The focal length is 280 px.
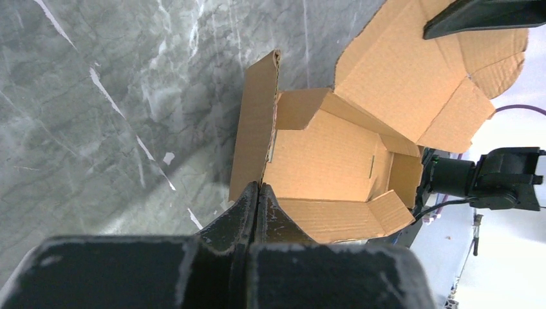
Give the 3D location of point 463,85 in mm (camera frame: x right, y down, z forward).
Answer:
(189, -70, 272)

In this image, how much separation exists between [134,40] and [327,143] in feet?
0.614

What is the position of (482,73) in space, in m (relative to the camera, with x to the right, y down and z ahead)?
(0.205, -0.081, 0.268)

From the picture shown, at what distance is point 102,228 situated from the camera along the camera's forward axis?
0.501ft

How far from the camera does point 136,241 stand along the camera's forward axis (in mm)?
34

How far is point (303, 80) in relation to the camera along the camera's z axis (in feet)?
0.816

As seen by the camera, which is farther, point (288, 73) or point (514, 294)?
point (514, 294)

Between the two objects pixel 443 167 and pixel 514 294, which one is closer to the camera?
pixel 443 167

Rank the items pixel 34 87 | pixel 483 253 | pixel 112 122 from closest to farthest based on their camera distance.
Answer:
pixel 34 87
pixel 112 122
pixel 483 253

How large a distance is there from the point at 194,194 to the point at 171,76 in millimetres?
78

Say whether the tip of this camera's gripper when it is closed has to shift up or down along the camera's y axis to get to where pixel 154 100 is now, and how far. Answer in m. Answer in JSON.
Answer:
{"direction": "up", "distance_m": 0.050}

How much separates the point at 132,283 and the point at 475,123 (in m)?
0.350

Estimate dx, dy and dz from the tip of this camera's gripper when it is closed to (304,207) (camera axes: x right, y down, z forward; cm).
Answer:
(3.6, 3.0, 11.0)

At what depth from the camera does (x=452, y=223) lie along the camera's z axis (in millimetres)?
669

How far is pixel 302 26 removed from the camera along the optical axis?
24.1 centimetres

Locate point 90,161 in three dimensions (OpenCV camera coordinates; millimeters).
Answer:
(-96, 3, 145)

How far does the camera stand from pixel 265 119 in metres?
0.144

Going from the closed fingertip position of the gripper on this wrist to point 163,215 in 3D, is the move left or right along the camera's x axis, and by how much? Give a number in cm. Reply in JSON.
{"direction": "left", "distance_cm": 6.3}

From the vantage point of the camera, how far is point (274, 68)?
0.141 m

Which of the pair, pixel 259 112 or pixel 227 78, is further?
pixel 227 78

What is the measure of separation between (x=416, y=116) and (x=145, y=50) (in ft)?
0.781

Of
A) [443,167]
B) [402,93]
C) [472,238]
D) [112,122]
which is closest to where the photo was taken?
[112,122]

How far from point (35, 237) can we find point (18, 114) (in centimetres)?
5.9

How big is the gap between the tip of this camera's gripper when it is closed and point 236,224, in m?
0.060

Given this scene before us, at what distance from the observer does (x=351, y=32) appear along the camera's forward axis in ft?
0.955

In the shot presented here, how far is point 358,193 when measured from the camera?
0.331m

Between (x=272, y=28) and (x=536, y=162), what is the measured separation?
1.322ft
